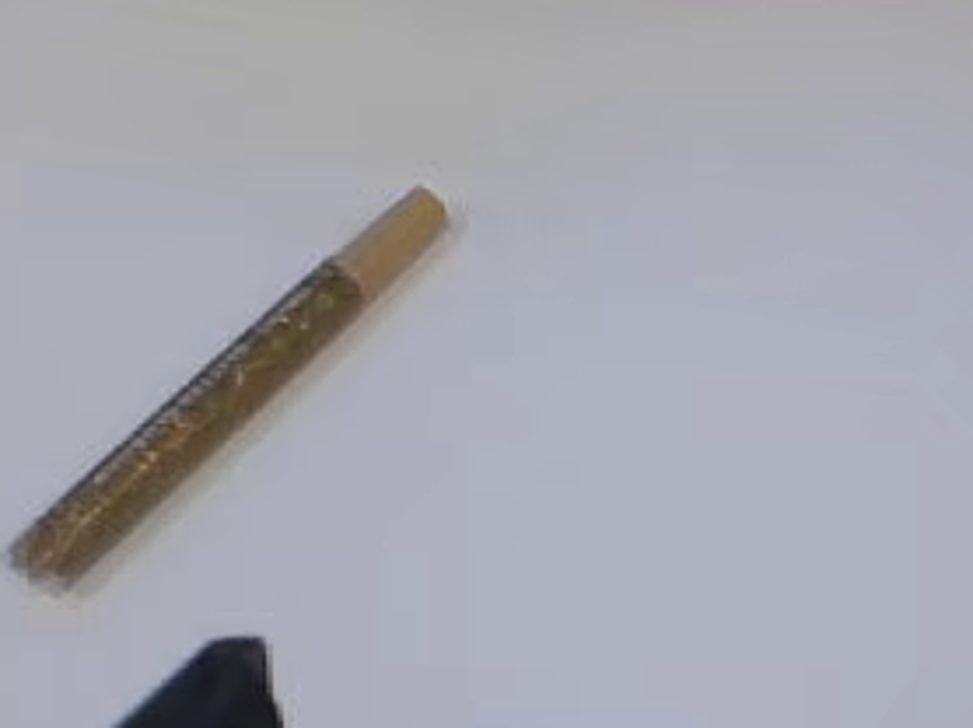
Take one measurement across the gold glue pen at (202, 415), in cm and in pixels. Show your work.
Real size ≈ 12.9 cm
Endpoints: (30, 576), (437, 196)
Size in the image = √((437 − 30)² + (576 − 196)²) = 557 px
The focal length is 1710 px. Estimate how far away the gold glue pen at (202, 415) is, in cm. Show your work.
Distance from the camera = focal length × real size ÷ size in the image = 1710 × 12.9 ÷ 557 = 39.6 cm
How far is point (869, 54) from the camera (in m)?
0.473
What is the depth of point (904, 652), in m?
0.363
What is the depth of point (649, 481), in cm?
38.8
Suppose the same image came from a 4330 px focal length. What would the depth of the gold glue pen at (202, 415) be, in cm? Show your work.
Distance from the camera = focal length × real size ÷ size in the image = 4330 × 12.9 ÷ 557 = 100.3 cm
